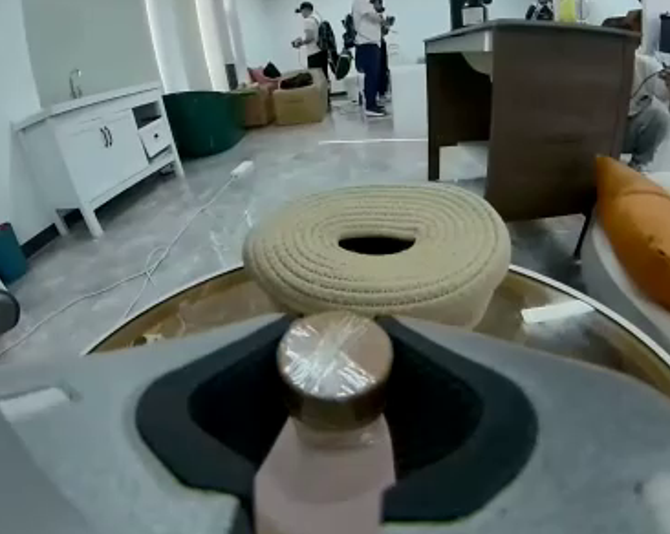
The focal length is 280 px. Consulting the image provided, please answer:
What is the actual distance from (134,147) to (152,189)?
42.0 cm

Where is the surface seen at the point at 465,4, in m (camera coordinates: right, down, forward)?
(0.398, -0.734, 0.515)

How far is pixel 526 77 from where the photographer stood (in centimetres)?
46.9

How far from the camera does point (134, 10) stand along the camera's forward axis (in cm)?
157.8

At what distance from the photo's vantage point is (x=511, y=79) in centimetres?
48.0

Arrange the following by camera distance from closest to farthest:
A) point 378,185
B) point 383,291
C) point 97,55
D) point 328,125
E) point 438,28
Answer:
1. point 383,291
2. point 378,185
3. point 97,55
4. point 328,125
5. point 438,28

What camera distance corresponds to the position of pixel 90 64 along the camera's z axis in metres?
1.429

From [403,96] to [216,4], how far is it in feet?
10.839

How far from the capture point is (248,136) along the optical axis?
113.20 inches

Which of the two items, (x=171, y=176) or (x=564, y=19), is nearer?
(x=564, y=19)

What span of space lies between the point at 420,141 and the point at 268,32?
432.2 cm

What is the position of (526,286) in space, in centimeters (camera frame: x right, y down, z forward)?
(20.3, 3.1, 27.1)

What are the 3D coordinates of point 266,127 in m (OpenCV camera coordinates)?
(-0.913, -1.763, 3.182)

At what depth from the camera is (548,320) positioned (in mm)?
245

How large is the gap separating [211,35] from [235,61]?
742 mm

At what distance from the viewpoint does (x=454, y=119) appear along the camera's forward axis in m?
1.178

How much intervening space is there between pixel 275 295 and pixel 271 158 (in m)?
2.142

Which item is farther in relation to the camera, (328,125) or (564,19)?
(328,125)

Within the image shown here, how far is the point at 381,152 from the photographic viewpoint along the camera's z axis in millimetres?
1897

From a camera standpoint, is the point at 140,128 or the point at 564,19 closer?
the point at 564,19

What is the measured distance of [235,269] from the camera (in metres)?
0.361

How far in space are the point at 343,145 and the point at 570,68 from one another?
6.172 feet

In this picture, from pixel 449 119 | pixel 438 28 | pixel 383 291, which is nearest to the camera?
pixel 383 291
